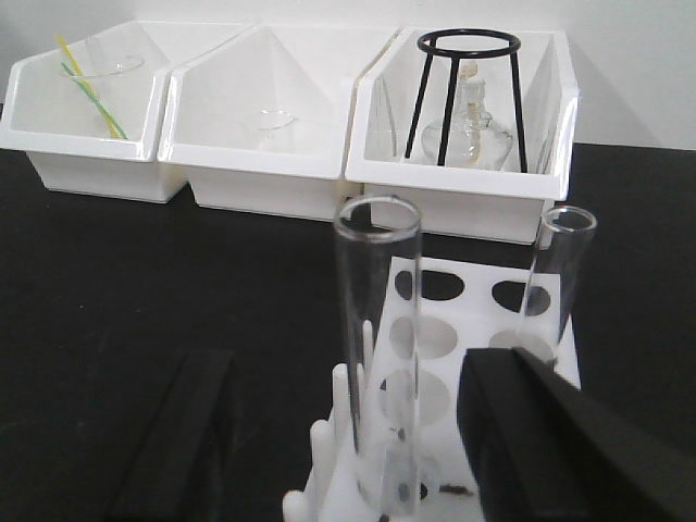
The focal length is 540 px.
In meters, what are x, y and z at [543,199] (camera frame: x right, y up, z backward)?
(0.131, 0.029, -0.361)

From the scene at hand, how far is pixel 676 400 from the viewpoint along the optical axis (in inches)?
11.25

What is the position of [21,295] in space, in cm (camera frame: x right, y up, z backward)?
(-22.8, -3.6, -38.0)

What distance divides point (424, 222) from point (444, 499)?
0.958ft

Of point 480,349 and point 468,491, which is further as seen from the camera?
point 468,491

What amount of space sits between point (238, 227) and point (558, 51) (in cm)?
30.6

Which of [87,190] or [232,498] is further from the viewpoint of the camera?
[87,190]

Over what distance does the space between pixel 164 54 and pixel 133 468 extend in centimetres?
62.9

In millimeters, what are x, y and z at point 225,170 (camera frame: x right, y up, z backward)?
(-96, 58, -425)

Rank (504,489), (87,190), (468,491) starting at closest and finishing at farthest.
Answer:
(504,489) → (468,491) → (87,190)

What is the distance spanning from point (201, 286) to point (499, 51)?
10.93 inches

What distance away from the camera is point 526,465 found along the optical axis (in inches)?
3.04

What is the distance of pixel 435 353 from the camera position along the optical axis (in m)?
0.193

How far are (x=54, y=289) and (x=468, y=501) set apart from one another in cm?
34.1

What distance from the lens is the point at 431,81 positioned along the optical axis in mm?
481

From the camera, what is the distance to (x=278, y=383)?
0.994 feet

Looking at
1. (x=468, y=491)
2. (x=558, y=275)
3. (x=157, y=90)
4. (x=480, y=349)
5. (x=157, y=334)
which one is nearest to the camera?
(x=480, y=349)

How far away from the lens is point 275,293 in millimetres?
372

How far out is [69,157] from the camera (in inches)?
18.62

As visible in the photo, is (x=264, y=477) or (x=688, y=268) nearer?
(x=264, y=477)

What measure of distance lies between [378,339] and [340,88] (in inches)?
12.70

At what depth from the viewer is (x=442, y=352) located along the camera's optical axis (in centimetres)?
19.3

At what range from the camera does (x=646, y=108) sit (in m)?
0.533
